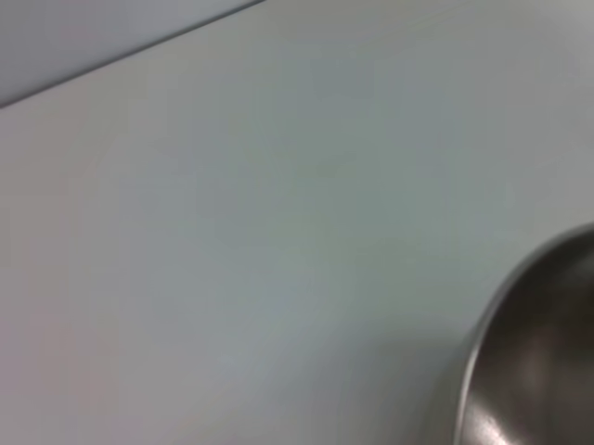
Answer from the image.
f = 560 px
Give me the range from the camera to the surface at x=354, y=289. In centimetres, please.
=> 30 centimetres from the camera.
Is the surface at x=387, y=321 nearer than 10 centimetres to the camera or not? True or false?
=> false
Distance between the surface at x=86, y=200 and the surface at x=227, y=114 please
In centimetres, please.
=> 9 centimetres or so.
